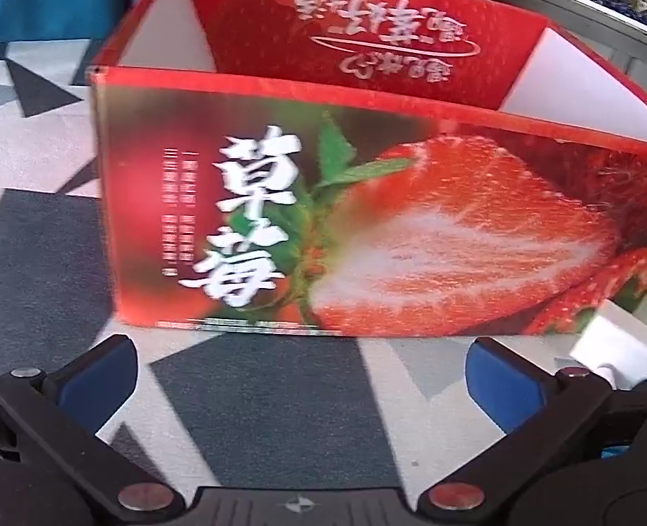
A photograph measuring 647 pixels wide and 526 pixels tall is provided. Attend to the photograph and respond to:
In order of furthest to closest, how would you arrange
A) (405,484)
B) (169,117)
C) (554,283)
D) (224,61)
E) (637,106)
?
1. (224,61)
2. (637,106)
3. (554,283)
4. (405,484)
5. (169,117)

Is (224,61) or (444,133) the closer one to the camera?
(444,133)

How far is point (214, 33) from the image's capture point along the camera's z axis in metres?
0.356

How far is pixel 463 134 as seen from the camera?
18.8cm

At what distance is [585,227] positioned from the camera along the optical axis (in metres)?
0.230

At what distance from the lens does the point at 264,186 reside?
0.634 ft

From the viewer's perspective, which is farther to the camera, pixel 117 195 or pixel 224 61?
pixel 224 61

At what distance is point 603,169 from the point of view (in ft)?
0.678

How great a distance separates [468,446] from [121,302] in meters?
0.173

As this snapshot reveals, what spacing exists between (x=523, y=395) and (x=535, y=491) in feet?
0.167

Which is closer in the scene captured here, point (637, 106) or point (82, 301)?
point (82, 301)

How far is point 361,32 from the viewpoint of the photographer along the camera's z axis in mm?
370

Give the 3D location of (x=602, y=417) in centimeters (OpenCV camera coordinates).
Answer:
(4.9, 2.8, 8.1)

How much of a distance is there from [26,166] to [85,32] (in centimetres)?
24.7

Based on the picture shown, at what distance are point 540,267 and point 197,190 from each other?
0.542 ft

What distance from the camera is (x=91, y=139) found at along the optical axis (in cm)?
34.5

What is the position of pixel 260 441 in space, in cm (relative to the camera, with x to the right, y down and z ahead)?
(-2.6, 7.6, 21.3)

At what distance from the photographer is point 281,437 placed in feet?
0.710

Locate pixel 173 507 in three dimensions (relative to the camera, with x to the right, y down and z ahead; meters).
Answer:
(-0.019, 0.031, 0.060)

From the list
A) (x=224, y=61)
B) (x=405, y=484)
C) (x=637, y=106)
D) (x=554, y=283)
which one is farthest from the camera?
(x=224, y=61)

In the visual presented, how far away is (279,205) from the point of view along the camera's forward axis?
0.200m

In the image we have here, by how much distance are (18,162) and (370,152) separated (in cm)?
25.7

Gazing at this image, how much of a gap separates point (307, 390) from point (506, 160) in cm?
13.2
